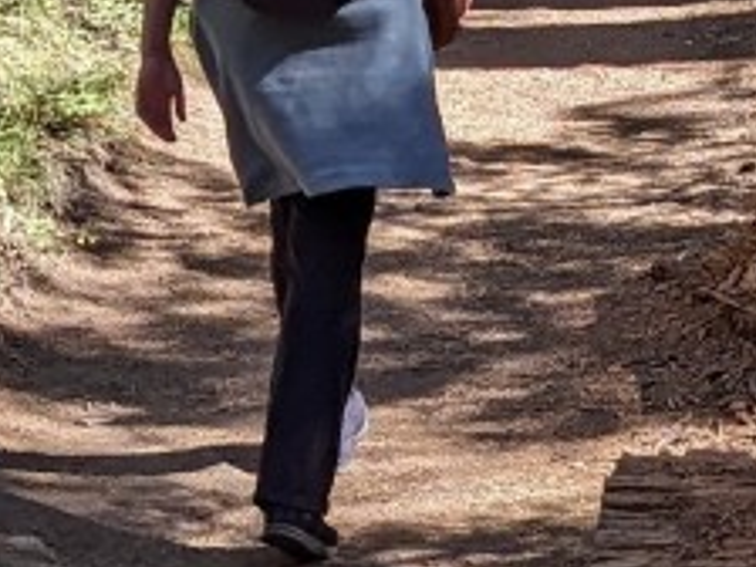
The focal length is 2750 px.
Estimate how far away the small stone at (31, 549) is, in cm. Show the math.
Opposite edges: (7, 538), (59, 560)
Physical size ≈ 11.3 cm
Size in the image = √((59 - 7)² + (560 - 538)²) = 56 px
Depth = focal length · physical size / size in the image = 2750 · 11.3 / 56 = 554.9 cm
